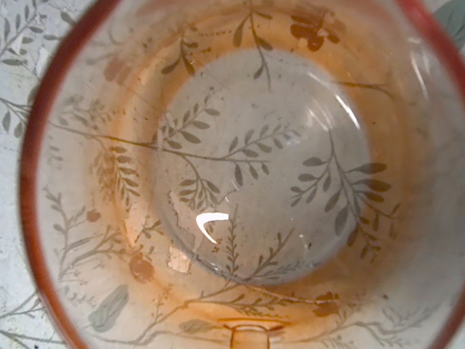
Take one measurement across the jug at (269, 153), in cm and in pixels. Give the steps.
Actual size ≈ 19.0 cm
Edge pixels: (64, 336), (428, 13)
Size in pixels = √((428 − 64)² + (336 − 13)²) = 487 px
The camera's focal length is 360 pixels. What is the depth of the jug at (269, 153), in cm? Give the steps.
Distance = focal length × actual size / size in pixels = 360 × 19.0 / 487 = 14.0 cm
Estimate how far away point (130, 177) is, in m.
0.14
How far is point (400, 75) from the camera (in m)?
0.13
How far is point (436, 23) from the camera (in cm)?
13.0
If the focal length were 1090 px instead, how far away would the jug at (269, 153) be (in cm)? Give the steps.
Distance = focal length × actual size / size in pixels = 1090 × 19.0 / 487 = 42.5 cm
